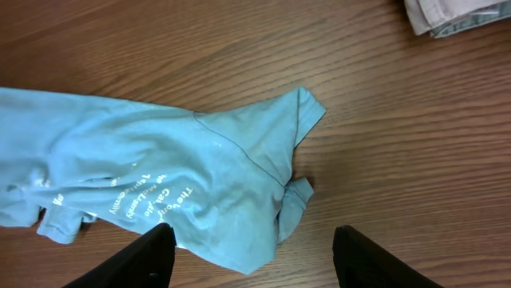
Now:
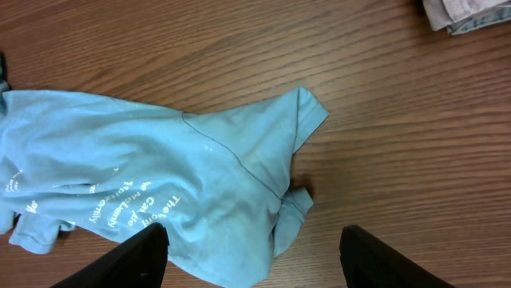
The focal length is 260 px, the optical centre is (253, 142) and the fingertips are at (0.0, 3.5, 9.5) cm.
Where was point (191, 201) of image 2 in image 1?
[202, 192]
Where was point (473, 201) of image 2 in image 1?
[459, 187]
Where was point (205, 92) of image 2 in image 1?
[214, 93]
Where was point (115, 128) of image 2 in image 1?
[132, 127]
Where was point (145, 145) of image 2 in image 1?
[160, 142]
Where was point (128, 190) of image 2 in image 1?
[145, 183]
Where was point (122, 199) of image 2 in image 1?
[140, 191]
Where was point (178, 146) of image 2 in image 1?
[190, 143]
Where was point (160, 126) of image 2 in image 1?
[174, 125]
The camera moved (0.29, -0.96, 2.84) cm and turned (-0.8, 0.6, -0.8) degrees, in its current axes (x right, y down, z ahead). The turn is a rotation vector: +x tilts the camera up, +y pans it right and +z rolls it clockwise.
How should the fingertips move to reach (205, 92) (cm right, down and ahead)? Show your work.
In image 1: (214, 93)
Lens distortion: small
Without the rotation = (214, 93) rotated by (0.8, -0.6, 0.8) degrees = (212, 89)
Shift in x = 212 - 205 = 7 px, too small to triangulate
Depth ~ 29.0 cm
Right of the camera = (x - centre x) * depth / focal length = (205 - 253) * 29.0 / 260 = -5.4 cm
Down from the camera = (y - centre y) * depth / focal length = (92 - 142) * 29.0 / 260 = -5.6 cm
From the fingertips = (right, down, depth) - fingertips = (-5.4, -5.6, 29.0) - (0.0, 3.5, 9.5) = (-5.4, -9.1, 19.5) cm
If I closed now, would that point be between the fingertips? no
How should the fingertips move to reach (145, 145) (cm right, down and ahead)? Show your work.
In image 1: (160, 142)
Lens distortion: small
Without the rotation = (160, 142) rotated by (0.8, -0.6, 0.8) degrees = (157, 137)
Shift in x = 157 - 145 = 12 px
Pixels from centre = 157 - 253 = -96 px
Depth = (focal length * move right - pixels from centre * move ahead) / shift = (260 * 0.29 - (-96) * 2.84) / 12 = (75.4 - (-272.64)) / 12 = 348.04 / 12 = 29.0 cm
Right of the camera = (x - centre x) * depth / focal length = (145 - 253) * 29.0 / 260 = -12.0 cm
Down from the camera = (y - centre y) * depth / focal length = (145 - 142) * 29.0 / 260 = 0.3 cm
From the fingertips = (right, down, depth) - fingertips = (-12.0, 0.3, 29.0) - (0.0, 3.5, 9.5) = (-12.0, -3.2, 19.5) cm
If I closed now, would that point be between the fingertips? no
